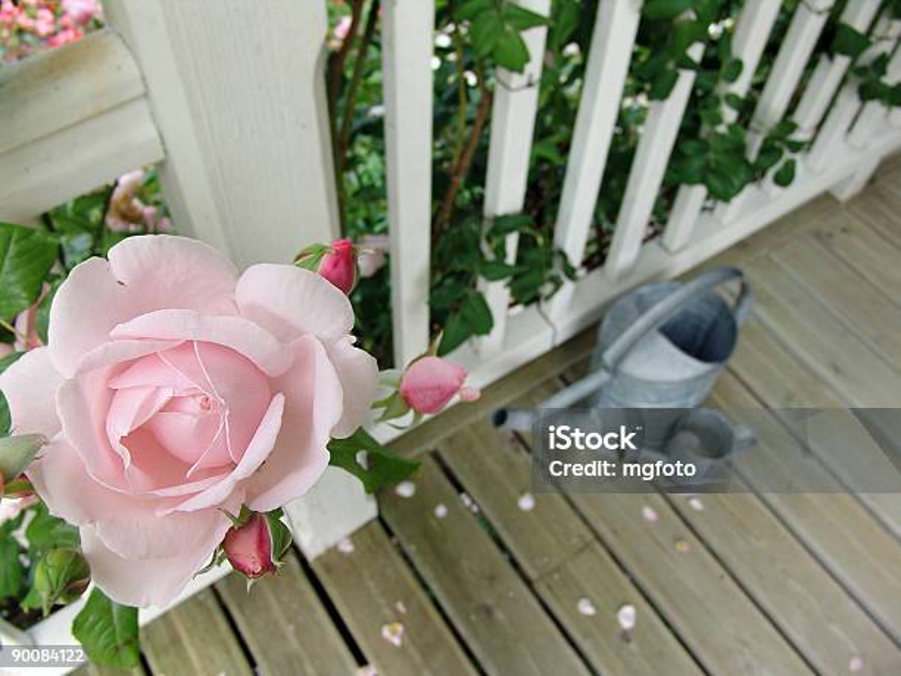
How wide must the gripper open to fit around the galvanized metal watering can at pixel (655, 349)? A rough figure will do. About 0.2 m
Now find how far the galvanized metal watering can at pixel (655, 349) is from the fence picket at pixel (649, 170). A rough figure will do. About 0.3 m
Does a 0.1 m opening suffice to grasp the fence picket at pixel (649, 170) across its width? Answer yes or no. Yes
